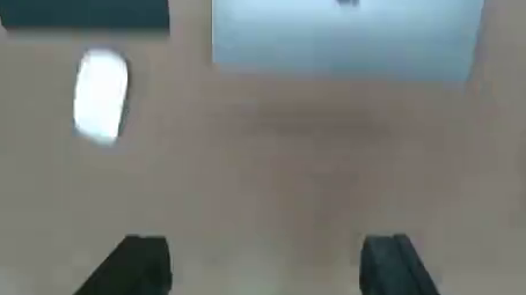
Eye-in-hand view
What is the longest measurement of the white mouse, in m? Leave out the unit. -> 0.118
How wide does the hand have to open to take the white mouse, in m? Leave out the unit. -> 0.062
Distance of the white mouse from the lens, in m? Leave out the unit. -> 0.543
